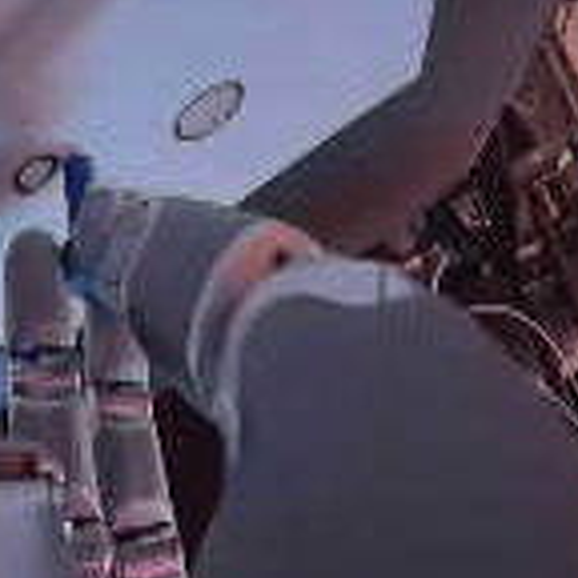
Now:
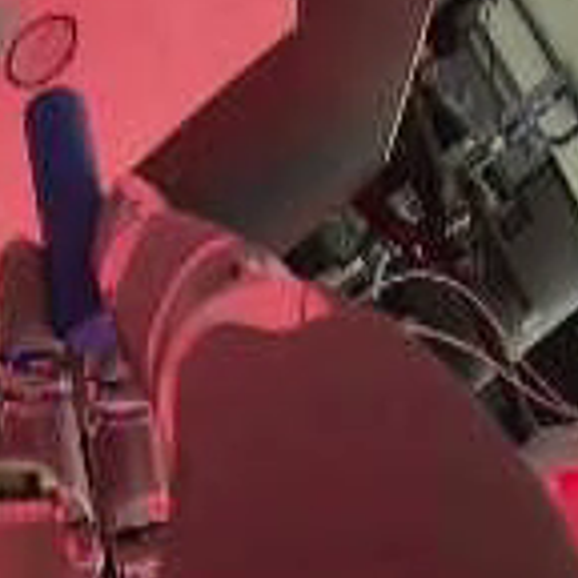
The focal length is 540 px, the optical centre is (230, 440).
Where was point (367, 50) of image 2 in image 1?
[470, 92]
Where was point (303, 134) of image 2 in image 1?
[398, 162]
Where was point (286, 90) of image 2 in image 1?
[394, 128]
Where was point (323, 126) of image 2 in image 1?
[416, 154]
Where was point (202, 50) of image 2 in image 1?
[334, 100]
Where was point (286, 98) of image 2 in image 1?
[392, 134]
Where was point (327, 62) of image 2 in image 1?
[434, 104]
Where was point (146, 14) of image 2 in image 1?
[296, 74]
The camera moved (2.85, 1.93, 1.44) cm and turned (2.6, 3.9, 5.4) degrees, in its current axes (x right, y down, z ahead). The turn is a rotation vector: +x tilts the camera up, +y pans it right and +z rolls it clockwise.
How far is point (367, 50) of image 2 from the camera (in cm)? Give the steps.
Same point in image 1: (470, 92)
Lens distortion: too large to triangulate
Estimated depth ≈ 28.9 cm
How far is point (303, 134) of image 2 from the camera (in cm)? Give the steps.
Same point in image 1: (398, 162)
Lens distortion: too large to triangulate
Estimated depth ≈ 34.1 cm
